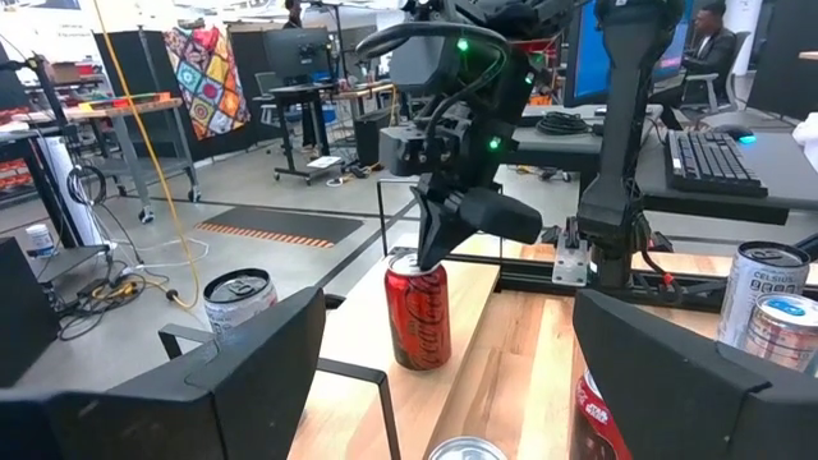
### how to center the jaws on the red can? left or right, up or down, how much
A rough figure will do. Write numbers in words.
Zero inches left, then six inches down

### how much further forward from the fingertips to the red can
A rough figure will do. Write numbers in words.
Eleven inches

